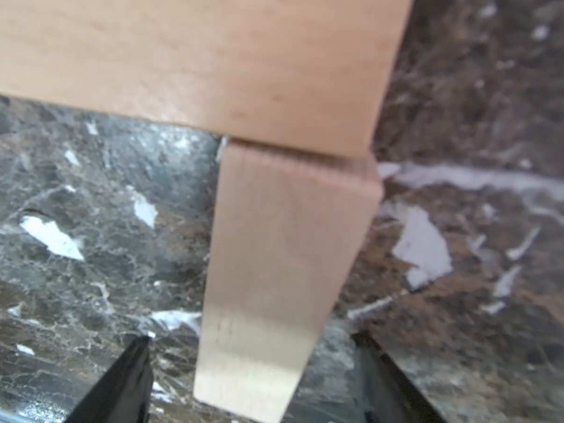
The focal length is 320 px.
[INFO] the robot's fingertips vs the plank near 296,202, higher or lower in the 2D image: lower
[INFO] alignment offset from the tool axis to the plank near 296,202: 0.008 m right, then 0.058 m up
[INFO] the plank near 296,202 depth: 0.059 m
